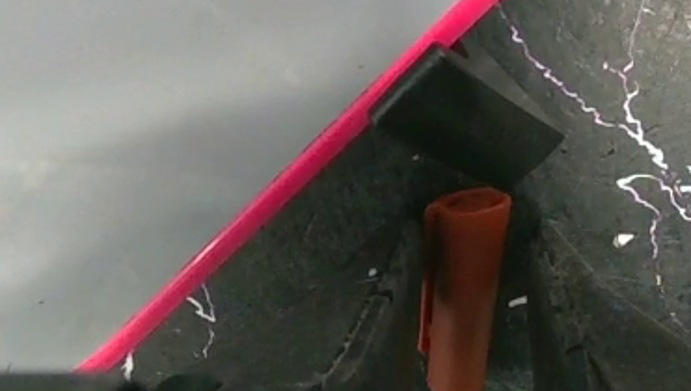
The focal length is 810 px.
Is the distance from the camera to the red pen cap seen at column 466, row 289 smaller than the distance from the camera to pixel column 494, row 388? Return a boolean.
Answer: True
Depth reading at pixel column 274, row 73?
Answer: 13.9 cm
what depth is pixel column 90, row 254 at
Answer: 15.9 cm
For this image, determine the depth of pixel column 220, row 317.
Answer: 16.1 cm
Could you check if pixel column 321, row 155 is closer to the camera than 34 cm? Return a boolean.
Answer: True
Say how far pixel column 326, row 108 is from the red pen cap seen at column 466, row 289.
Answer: 3.9 cm
